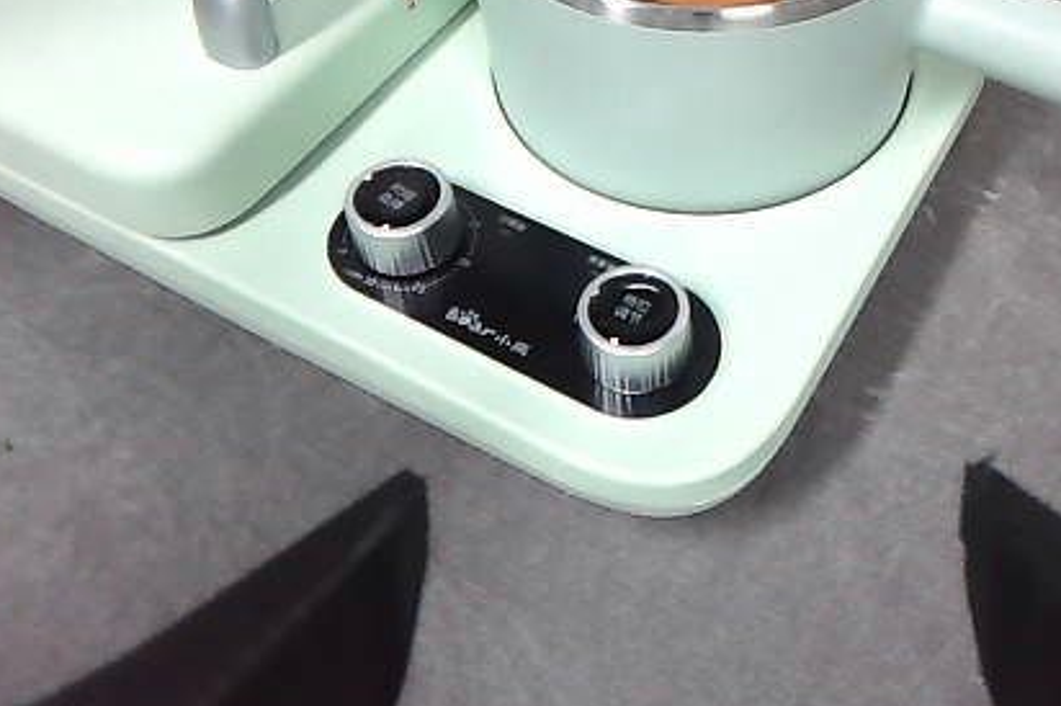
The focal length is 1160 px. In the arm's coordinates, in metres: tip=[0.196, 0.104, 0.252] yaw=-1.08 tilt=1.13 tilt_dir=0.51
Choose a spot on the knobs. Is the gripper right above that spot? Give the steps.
Knobs: at (632, 333)
Where the gripper would land: below the image
Gap right in the image ≈ -0.025 m
Gap up in the image ≈ 0.142 m
Image right, in the arm's axes = (cos(yaw), sin(yaw)) = (cos(-1.08), sin(-1.08)) = (0.471, -0.882)
Image up, in the arm's axes = (-sin(yaw), cos(yaw)) = (0.882, 0.471)
Move = gap right × image right + gap up × image up = -0.025 × (0.471, -0.882) + 0.142 × (0.882, 0.471) = (0.113, 0.089) m
Target = tip + move = (0.196, 0.104) + (0.113, 0.089) = (0.309, 0.193) m
Distance to move = √(0.113² + 0.089²) = 0.144 m
Lined up (within 0.02 m)? 0.144 ≥ 0.02, so no
